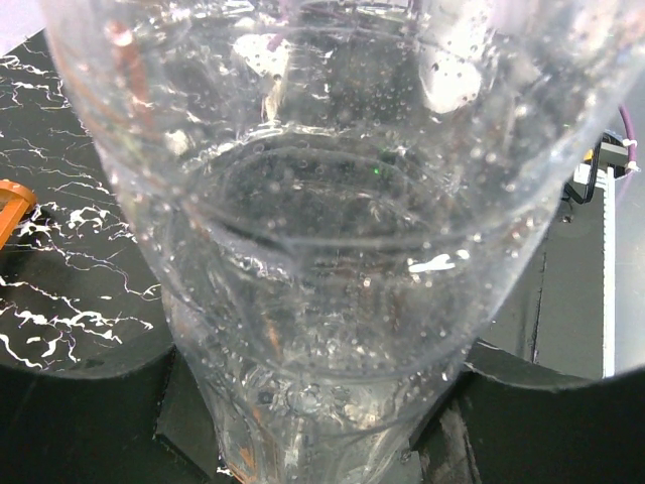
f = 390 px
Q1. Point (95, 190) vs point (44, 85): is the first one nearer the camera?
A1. yes

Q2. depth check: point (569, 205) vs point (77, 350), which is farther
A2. point (569, 205)

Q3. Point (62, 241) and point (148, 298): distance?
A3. 5 in

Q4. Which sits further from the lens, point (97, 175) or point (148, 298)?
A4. point (97, 175)

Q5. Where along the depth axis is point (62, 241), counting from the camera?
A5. 16 in

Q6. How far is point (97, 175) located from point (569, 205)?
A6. 22 in

